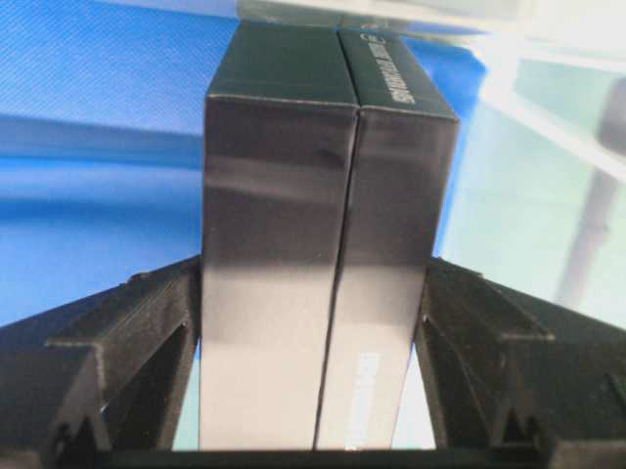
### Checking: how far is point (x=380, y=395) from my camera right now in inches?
6.2 in

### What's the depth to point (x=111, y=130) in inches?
9.5 in

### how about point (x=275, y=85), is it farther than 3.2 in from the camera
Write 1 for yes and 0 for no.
1

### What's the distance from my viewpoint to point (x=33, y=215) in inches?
10.0 in

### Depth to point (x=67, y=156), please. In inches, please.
9.7 in

